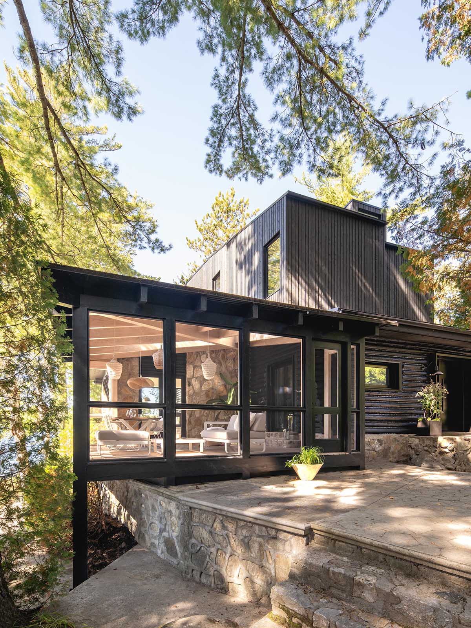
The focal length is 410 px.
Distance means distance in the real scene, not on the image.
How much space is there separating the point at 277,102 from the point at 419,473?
642 centimetres

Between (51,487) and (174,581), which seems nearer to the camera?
(51,487)

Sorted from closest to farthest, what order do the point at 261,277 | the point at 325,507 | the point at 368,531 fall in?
the point at 368,531 → the point at 325,507 → the point at 261,277

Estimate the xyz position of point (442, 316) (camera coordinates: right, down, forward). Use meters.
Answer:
(8.69, 0.09, 17.41)

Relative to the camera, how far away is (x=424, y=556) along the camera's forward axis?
293cm

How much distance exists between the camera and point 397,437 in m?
8.70

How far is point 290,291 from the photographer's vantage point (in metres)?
9.60

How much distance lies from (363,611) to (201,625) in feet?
4.15

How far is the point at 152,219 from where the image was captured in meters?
8.36

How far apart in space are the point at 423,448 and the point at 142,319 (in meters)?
6.29

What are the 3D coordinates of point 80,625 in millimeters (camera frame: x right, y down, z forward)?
(-1298, 2610, 3475)

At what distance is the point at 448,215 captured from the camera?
704 centimetres

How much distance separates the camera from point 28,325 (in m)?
3.57

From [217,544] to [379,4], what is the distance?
6628mm

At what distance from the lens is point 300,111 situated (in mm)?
6332

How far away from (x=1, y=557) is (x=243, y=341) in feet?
12.7

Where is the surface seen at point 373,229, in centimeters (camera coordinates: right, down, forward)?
(382, -234, 1145)

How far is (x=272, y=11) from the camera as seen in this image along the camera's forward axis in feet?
16.2

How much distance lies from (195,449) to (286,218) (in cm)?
577

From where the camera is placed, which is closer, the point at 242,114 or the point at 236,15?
the point at 236,15

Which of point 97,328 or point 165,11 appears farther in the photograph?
point 97,328

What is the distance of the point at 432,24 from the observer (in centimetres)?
611

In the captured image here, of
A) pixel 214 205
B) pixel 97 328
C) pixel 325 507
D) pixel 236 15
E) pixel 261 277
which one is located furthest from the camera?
pixel 214 205
